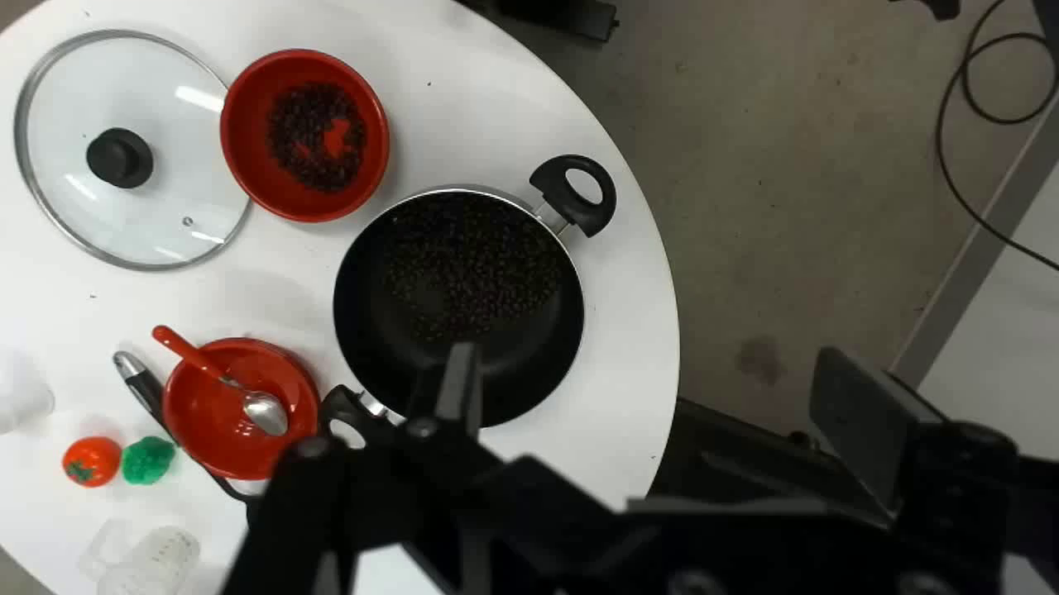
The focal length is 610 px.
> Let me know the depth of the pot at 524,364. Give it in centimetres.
Roughly 67.0 centimetres from the viewpoint.
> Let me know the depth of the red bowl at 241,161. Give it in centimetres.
Roughly 59.2 centimetres from the viewpoint.
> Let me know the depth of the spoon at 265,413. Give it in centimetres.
Roughly 68.3 centimetres from the viewpoint.
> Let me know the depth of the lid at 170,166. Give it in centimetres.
Roughly 63.6 centimetres from the viewpoint.
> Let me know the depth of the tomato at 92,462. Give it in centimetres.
Roughly 68.3 centimetres from the viewpoint.
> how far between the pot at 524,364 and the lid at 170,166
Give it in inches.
Somewhere around 16.9 inches.
